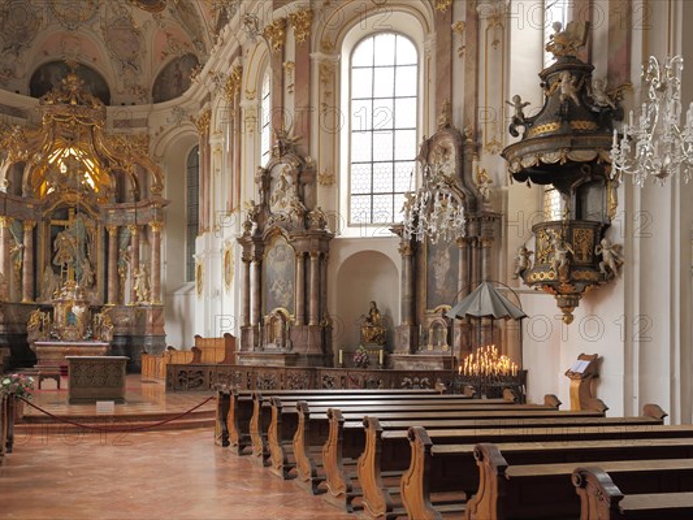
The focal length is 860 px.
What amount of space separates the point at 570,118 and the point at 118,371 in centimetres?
1001

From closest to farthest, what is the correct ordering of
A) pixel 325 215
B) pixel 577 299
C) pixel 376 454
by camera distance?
1. pixel 376 454
2. pixel 577 299
3. pixel 325 215

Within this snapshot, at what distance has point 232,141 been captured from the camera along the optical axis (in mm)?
24171

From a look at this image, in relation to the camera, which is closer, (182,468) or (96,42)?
(182,468)

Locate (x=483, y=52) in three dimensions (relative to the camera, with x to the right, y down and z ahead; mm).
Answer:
(2800, -4254, 17578)

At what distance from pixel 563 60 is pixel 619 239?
8.60 feet

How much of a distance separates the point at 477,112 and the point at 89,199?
51.6 ft

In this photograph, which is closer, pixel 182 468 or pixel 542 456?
pixel 542 456

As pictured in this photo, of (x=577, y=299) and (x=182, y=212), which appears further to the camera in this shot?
(x=182, y=212)

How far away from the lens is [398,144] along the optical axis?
2008 cm

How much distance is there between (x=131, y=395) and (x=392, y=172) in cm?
774

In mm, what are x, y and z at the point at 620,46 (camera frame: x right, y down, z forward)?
(3880, -3025, 12130)

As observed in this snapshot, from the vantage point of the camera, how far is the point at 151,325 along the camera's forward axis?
2747cm

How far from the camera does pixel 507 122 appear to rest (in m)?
17.0

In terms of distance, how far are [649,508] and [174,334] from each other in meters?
25.4

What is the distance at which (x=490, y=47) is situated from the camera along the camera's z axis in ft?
57.4

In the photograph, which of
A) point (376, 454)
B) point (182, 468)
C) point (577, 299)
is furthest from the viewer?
point (577, 299)

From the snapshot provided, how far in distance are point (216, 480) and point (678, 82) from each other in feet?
21.3

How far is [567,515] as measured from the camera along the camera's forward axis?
5410 millimetres

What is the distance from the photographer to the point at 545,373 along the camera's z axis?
49.7 ft

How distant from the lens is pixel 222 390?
40.7 feet

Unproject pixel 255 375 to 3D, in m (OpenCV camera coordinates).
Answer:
(-1.99, 2.51, 18.68)

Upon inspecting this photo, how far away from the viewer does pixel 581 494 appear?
4.53 metres
